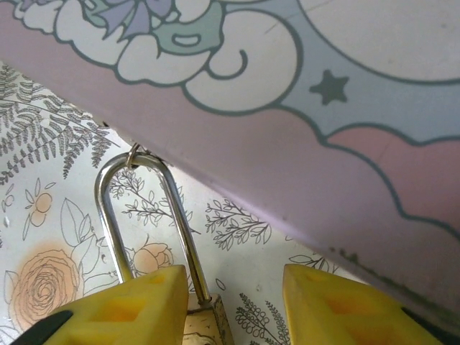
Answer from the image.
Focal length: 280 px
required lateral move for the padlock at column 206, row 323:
left
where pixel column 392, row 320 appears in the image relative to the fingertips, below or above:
below
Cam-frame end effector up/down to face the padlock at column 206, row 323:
down
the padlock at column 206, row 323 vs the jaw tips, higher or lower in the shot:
lower
